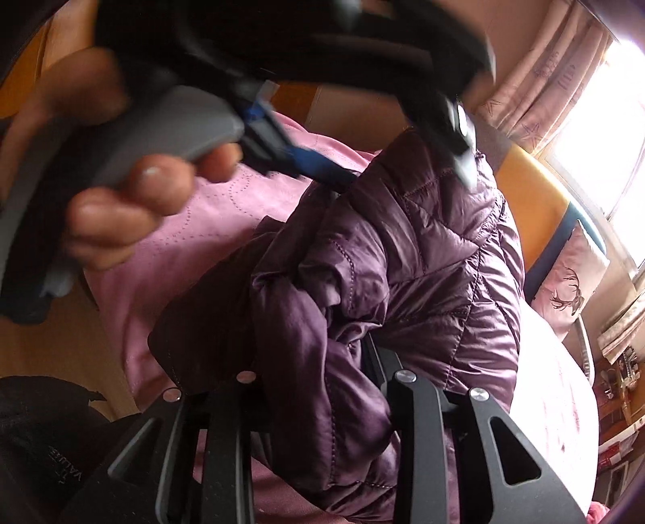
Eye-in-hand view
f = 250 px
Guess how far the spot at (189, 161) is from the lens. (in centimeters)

7.2 centimetres

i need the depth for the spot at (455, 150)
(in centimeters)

9.8 centimetres

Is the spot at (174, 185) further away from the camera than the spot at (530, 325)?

No

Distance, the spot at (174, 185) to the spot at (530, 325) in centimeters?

60.9 centimetres

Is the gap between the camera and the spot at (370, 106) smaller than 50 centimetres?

No

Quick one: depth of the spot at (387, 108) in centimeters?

113.8 centimetres

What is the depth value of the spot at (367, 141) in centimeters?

128.8 centimetres

